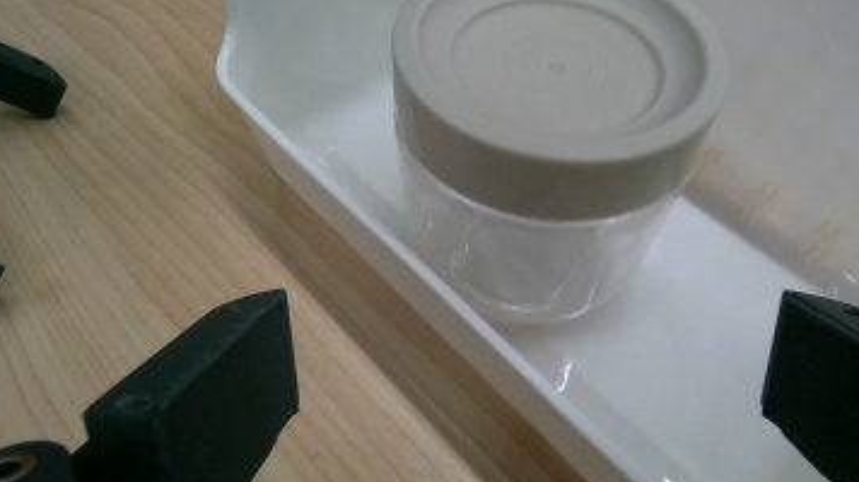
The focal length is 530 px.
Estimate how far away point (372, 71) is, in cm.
23.5
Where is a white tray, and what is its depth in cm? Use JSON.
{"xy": [836, 206], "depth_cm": 18.5}
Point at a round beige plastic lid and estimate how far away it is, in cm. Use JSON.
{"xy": [558, 85], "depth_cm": 12.3}
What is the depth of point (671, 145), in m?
0.108
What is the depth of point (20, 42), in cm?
25.6
